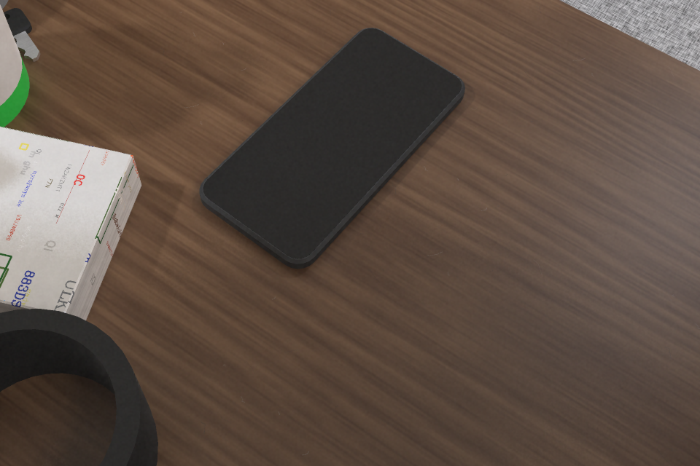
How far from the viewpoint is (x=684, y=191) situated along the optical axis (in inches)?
18.66

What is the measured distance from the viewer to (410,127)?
1.566ft

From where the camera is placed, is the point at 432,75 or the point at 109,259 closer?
the point at 109,259

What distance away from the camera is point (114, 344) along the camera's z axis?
36.9 centimetres

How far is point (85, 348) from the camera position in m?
0.370

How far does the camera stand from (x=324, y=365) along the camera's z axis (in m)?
0.420

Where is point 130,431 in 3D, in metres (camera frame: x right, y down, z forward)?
(-0.083, 0.075, 0.352)

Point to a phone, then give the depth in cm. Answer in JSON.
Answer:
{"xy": [332, 147], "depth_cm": 46.9}

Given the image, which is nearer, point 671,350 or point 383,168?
point 671,350

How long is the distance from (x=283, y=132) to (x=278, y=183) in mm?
31

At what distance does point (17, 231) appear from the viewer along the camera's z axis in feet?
1.365

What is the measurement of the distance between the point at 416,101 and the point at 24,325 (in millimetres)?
227

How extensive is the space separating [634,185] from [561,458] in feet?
0.499

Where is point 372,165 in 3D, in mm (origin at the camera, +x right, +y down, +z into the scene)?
(12, -34, 465)

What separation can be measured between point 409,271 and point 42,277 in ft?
0.549

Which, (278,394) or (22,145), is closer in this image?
(278,394)

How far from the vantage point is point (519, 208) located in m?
0.465

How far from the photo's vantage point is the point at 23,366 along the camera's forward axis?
0.401 meters
